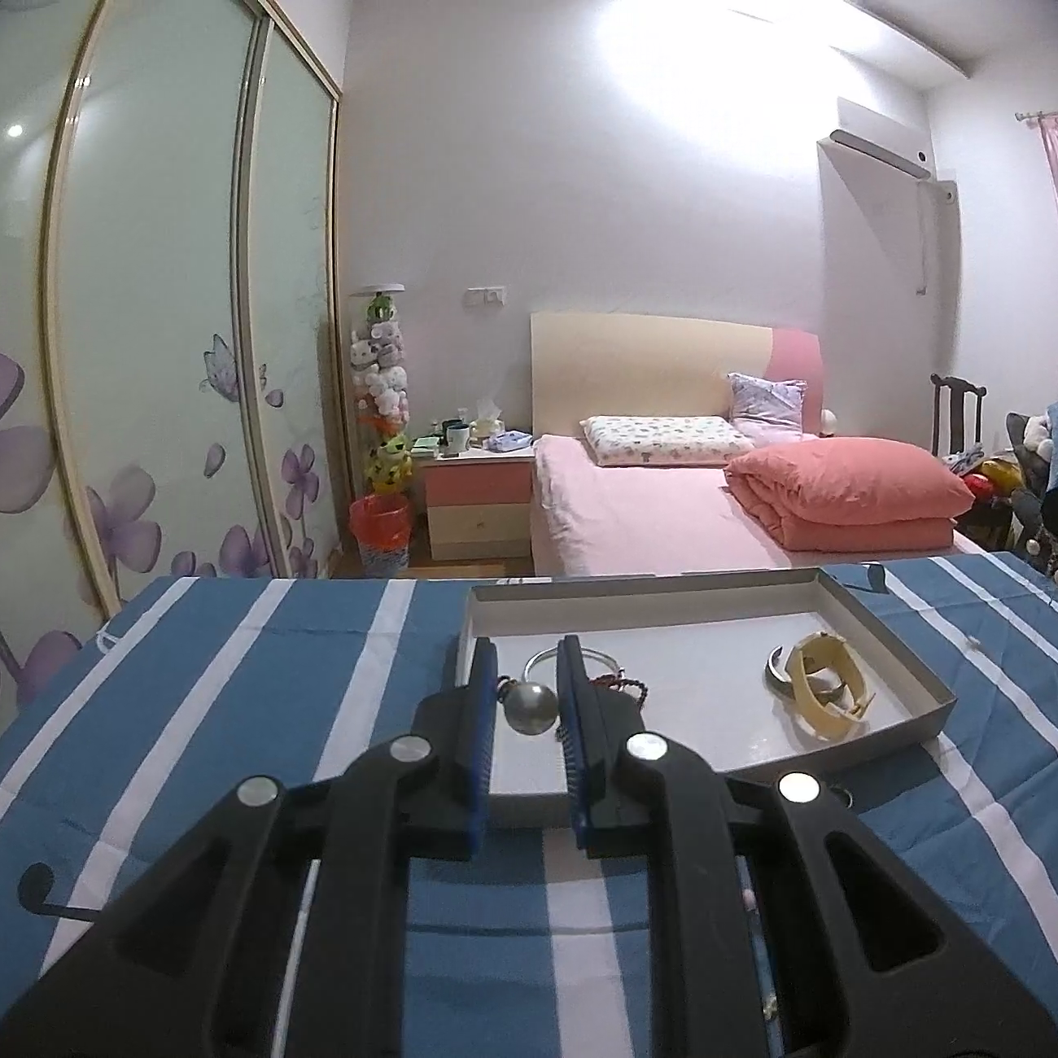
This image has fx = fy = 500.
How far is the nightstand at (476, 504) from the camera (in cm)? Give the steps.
Physical span ≈ 45.8 cm
Edges: (474, 450), (478, 558)
Span in the image = √((478 - 474)² + (558 - 450)²) = 108 px
Distance = focal length · physical span / span in the image = 500 · 45.8 / 108 = 212.0 cm
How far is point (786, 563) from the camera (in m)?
1.14
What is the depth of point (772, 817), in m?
0.06
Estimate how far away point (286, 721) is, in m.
0.29
